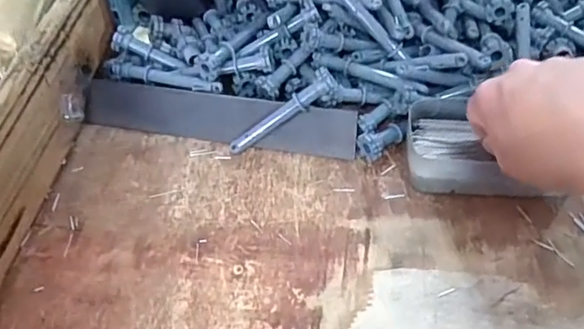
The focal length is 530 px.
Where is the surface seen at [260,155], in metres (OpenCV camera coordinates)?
(-0.025, -0.007, 0.412)

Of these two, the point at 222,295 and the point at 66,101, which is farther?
the point at 66,101

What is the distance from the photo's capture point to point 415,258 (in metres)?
0.344

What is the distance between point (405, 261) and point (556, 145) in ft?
0.395

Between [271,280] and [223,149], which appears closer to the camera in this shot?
[271,280]

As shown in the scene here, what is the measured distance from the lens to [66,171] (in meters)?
0.413

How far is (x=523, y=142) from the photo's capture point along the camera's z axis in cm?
28.4

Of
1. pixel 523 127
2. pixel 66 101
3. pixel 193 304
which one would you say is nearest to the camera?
pixel 523 127

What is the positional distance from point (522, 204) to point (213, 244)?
215 millimetres

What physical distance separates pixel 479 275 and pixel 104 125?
315mm

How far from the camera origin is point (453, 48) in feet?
1.361

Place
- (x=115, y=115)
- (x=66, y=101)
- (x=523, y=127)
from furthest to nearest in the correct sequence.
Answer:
(x=115, y=115) > (x=66, y=101) > (x=523, y=127)

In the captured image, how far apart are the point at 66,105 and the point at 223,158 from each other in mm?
129

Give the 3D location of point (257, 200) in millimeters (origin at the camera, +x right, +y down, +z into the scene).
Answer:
(-25, 26, 384)

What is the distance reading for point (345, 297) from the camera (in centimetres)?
33.1

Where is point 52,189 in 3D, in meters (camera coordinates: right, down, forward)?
(-0.182, 0.019, 0.402)

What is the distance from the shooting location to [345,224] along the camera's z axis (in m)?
0.365

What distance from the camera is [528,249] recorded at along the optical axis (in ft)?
1.137

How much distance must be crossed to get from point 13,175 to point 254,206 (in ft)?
0.533

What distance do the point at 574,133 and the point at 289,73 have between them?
229 mm

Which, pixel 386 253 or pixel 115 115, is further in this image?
pixel 115 115

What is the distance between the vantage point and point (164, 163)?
1.351 ft

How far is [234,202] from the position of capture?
385mm
